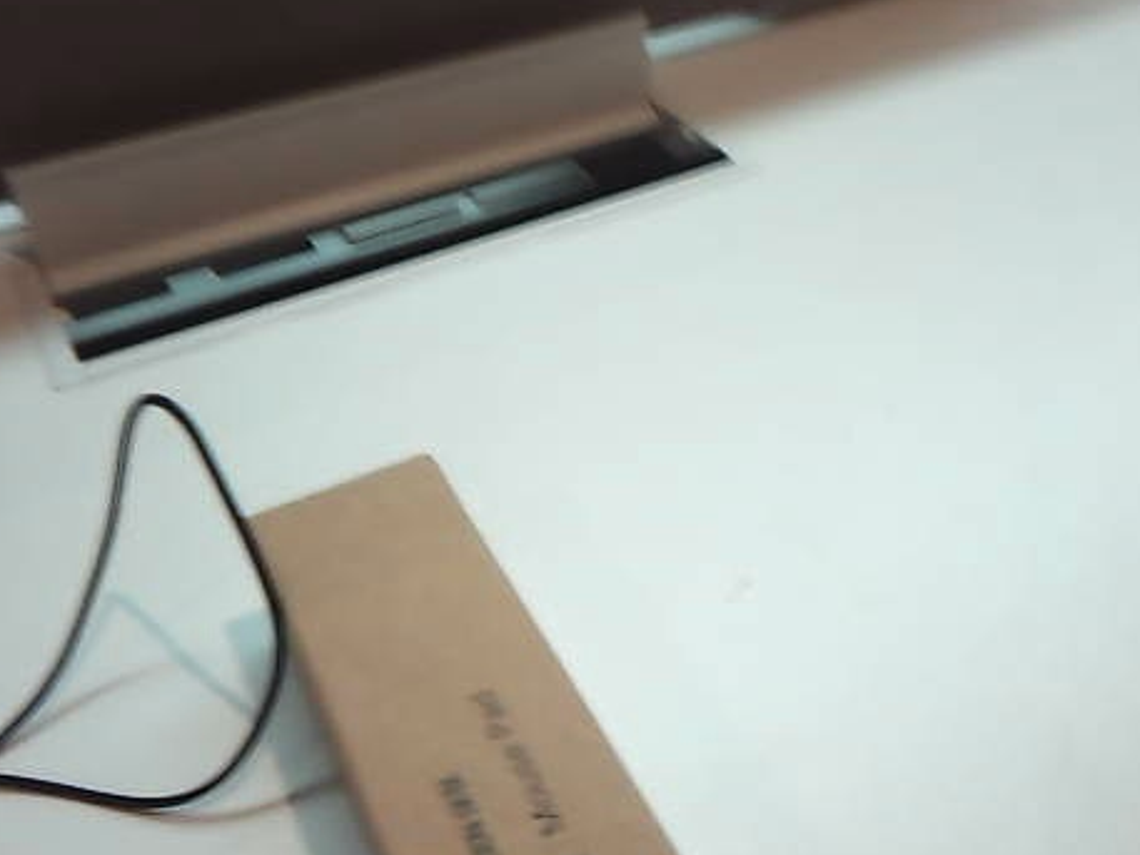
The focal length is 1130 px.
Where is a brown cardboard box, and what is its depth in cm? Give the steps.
Pixel: (500, 801)
Opposite edges: (364, 815), (588, 710)
Span in pixels = sqrt((588 - 364)**2 + (815 - 710)**2) = 247 px
Physical span ~ 6.6 cm
Depth = focal length * physical span / span in pixels = 1130 * 6.6 / 247 = 30.2 cm
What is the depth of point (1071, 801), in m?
0.369
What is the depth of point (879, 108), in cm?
72.6
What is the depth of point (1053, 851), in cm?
35.7
